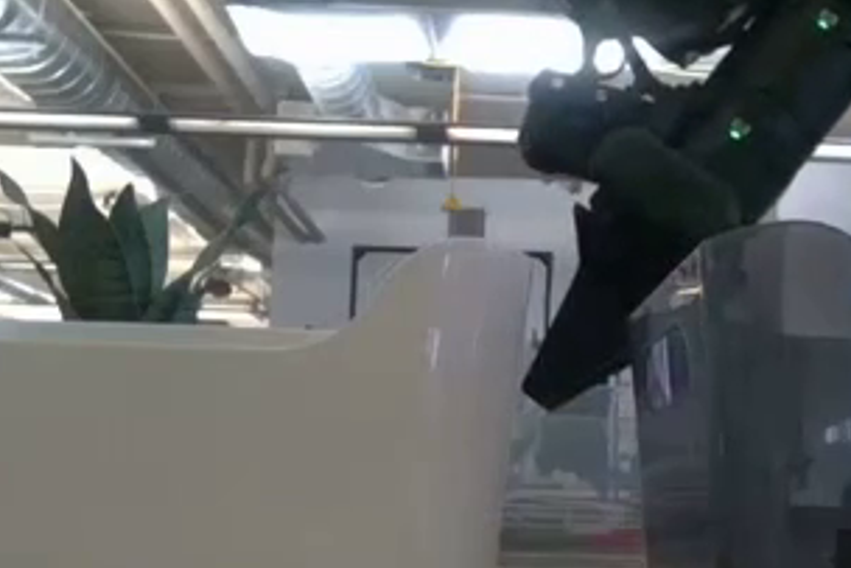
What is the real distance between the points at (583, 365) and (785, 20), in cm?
16.6
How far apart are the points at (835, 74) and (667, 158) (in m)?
0.12
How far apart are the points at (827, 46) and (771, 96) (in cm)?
3.1
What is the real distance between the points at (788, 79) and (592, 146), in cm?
11.0
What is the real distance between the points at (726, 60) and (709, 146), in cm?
4.4
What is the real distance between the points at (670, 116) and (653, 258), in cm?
7.5
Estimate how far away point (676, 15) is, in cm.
38.9
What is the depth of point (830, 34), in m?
0.37
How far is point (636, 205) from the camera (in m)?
0.31
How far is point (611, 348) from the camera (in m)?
0.37
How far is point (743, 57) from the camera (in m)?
0.38
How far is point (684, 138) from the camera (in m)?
0.38
